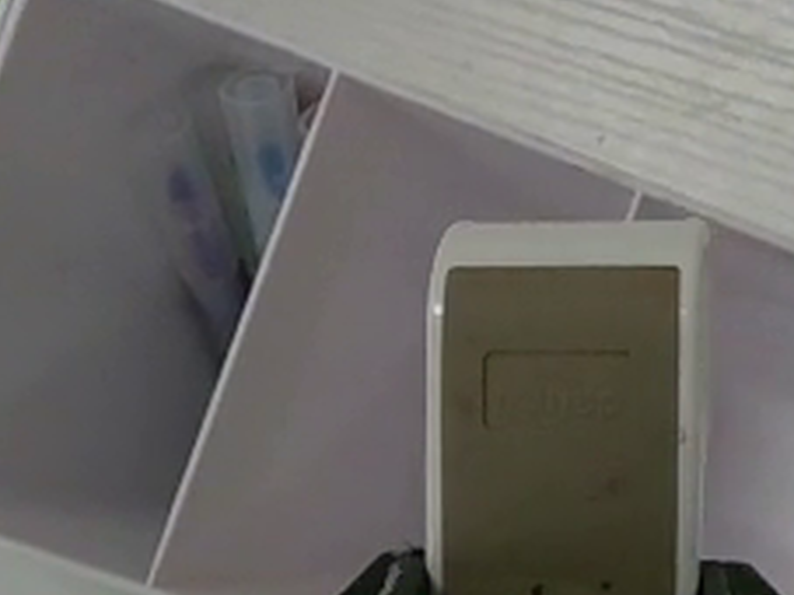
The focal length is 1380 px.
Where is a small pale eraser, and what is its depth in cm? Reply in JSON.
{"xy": [561, 323], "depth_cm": 13.7}
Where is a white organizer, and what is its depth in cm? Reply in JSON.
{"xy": [50, 411], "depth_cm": 25.9}
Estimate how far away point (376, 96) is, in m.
0.232
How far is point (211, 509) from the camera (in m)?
0.238
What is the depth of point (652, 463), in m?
0.134
